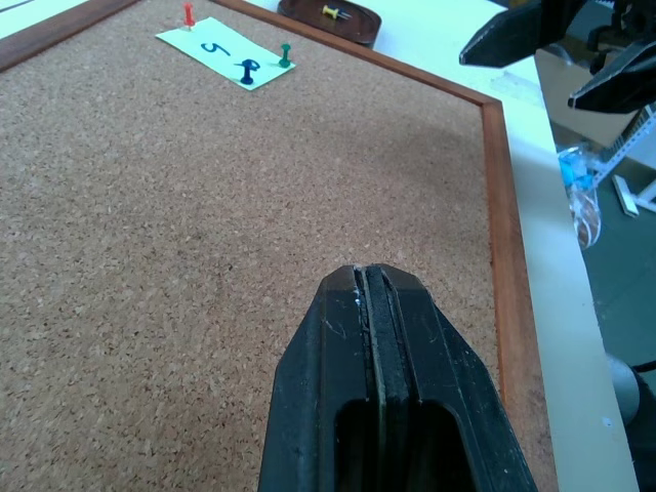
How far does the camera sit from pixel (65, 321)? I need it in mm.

about 131 millimetres

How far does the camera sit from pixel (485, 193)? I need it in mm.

about 246 millimetres

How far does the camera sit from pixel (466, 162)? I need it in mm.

about 263 millimetres

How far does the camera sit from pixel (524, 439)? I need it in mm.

about 145 millimetres

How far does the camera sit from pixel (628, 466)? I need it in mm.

about 155 millimetres

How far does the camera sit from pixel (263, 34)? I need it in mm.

about 300 millimetres

